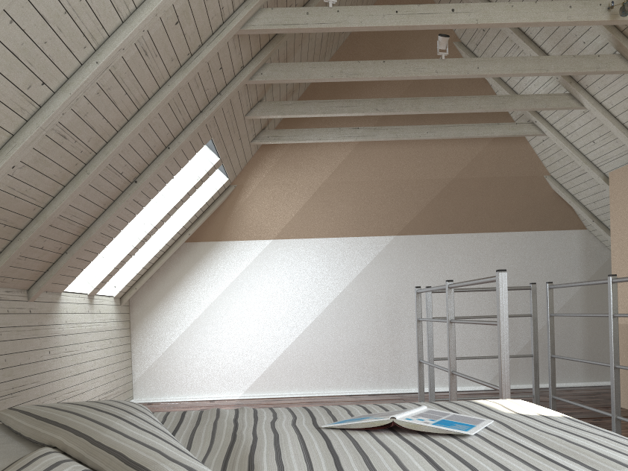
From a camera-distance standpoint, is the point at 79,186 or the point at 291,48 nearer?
the point at 79,186

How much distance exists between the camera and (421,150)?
5.09 m

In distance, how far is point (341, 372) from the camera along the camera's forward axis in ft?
17.4

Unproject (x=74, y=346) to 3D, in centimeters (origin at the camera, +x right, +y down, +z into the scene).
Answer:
(-143, 66, 385)

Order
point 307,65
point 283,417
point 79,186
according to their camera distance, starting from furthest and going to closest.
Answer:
point 307,65 > point 79,186 > point 283,417

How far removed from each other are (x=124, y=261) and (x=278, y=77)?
1.65 metres

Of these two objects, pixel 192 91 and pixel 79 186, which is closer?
pixel 79 186

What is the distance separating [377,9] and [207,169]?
1.78 metres

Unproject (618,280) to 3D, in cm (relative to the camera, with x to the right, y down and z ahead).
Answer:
(146, 22, 316)

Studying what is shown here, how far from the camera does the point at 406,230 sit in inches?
214

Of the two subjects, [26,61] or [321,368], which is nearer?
[26,61]

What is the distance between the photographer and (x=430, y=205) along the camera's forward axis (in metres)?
5.32

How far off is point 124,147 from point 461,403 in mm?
1812

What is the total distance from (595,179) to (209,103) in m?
2.84

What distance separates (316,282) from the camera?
5369 millimetres

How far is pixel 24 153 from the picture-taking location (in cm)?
213

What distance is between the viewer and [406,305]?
5378mm

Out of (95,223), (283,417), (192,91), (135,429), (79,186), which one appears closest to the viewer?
(135,429)

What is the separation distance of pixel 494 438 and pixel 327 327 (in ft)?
14.0

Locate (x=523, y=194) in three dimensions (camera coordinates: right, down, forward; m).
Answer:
(1.66, -0.32, 5.32)

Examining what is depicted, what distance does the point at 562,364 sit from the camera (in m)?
5.37

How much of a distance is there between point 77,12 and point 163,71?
0.75 meters

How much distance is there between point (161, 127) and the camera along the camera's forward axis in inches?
121
